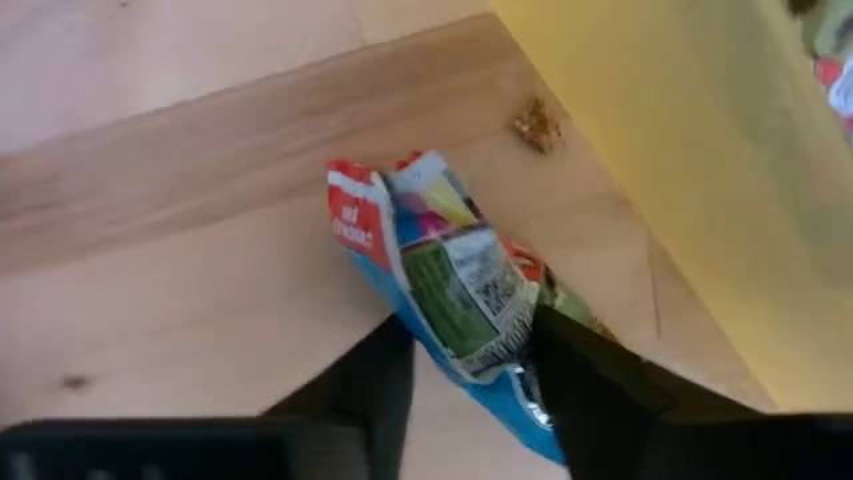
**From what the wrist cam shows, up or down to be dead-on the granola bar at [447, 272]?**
Up.

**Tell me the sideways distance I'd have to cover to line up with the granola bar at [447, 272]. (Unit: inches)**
0.3 in left.

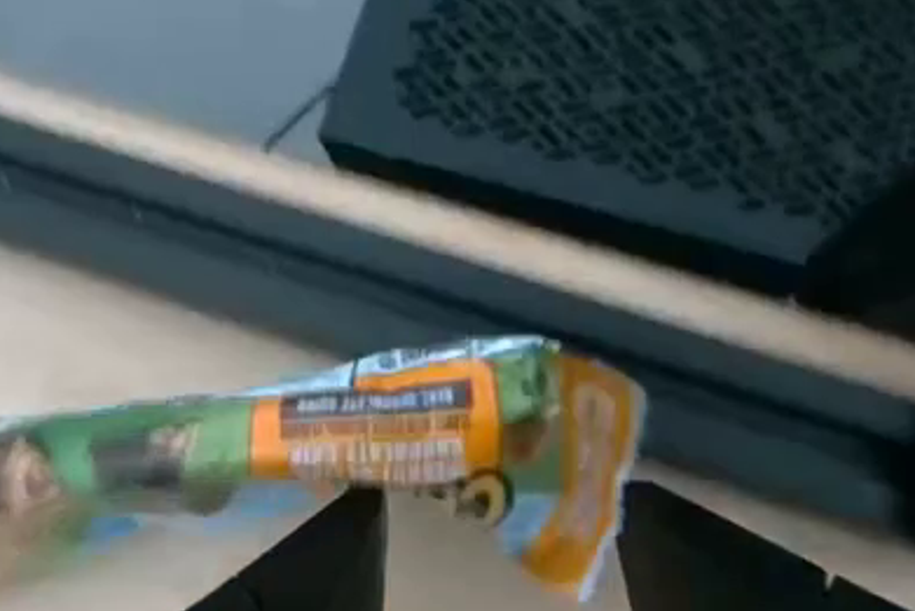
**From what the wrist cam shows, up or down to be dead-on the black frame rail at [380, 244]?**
Up.

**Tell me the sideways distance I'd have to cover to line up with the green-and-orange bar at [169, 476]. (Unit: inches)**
1.8 in left.

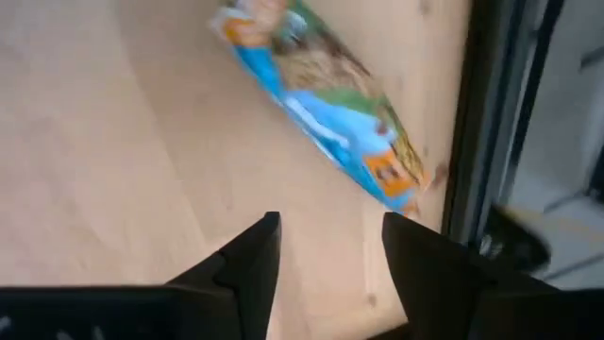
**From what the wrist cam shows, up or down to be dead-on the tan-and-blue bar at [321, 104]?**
Up.

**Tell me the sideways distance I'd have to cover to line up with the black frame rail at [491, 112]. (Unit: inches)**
3.6 in right.

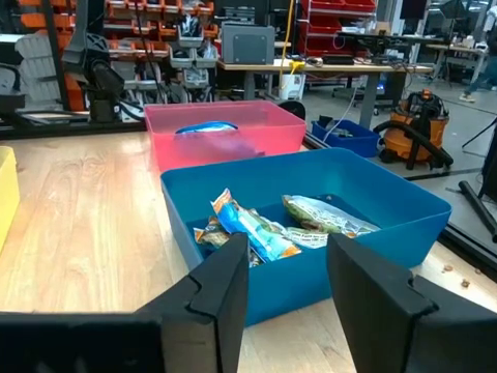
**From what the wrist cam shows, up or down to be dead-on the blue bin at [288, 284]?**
Down.

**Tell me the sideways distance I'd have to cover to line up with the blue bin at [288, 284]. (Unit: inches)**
0.5 in right.

